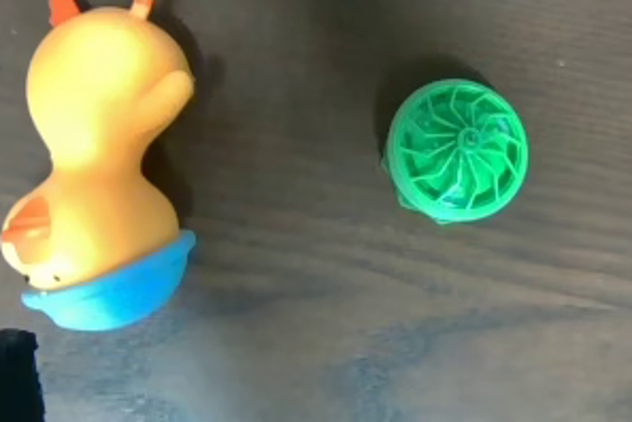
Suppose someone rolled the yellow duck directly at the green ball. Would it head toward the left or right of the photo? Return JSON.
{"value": "right"}
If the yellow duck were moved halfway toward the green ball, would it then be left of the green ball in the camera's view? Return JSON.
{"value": "yes"}
